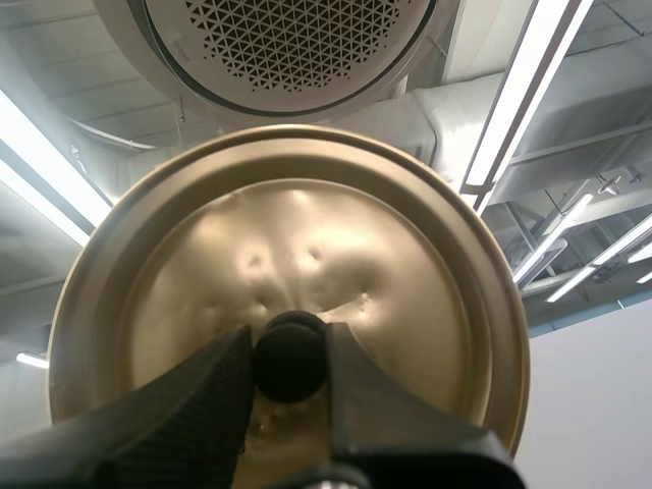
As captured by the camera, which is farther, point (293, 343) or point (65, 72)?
point (65, 72)

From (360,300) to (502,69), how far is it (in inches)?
83.09

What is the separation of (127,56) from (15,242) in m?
0.97

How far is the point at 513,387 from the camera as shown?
139 mm

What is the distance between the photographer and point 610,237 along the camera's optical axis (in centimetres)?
454.6

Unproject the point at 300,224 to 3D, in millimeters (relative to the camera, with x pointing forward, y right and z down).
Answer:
(150, -13, -7)

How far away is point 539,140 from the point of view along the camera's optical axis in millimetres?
2149

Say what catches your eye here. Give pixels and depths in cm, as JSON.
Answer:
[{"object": "gold lid", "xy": [307, 255], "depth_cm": 14.9}]

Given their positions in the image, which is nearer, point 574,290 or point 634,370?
point 634,370

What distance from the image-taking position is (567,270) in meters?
5.44

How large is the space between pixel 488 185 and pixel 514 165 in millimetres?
265

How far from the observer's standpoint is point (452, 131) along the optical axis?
1.80m

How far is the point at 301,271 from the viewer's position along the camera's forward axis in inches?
5.83

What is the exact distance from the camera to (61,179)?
3.863 feet

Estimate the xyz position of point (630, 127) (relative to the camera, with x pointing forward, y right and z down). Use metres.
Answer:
(2.313, 1.750, -0.683)

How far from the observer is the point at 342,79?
1126 millimetres

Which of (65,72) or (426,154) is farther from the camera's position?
(426,154)

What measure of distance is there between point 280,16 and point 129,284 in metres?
0.94
